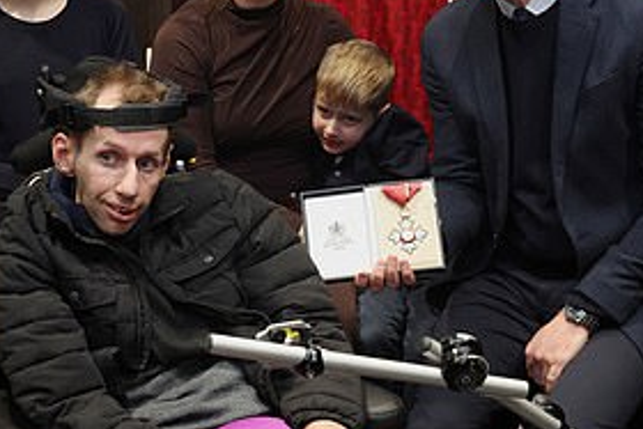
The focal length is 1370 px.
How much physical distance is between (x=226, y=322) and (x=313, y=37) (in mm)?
922

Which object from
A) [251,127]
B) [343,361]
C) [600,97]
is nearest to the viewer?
[343,361]

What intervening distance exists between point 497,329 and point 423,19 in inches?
40.4

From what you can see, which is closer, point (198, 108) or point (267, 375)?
point (267, 375)

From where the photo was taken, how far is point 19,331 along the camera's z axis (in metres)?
1.93

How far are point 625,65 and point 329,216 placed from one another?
1.84ft

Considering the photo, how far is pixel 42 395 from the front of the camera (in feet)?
6.14

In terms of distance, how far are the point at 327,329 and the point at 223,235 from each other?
21 centimetres

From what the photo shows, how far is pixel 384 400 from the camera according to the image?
1.97 meters

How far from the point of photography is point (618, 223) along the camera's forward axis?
235 centimetres

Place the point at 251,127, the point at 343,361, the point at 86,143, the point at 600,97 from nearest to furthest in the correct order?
1. the point at 343,361
2. the point at 86,143
3. the point at 600,97
4. the point at 251,127

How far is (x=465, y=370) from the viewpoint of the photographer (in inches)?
63.5

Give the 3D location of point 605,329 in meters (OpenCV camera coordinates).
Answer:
(0.48, 0.19, 2.32)

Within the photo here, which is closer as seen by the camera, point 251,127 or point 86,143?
point 86,143

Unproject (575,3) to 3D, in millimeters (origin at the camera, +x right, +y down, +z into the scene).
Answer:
(430, -358, 2321)

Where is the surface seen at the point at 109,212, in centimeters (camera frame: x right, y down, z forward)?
(-31, 0, 196)

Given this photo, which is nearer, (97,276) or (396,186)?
(97,276)

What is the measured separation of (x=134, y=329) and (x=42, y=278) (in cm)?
15

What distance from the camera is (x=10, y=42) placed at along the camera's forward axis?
2696 mm

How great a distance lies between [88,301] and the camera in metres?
1.97

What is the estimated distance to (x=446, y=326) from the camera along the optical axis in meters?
2.46

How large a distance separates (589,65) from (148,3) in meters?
1.64

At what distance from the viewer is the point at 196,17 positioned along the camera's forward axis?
2.74m
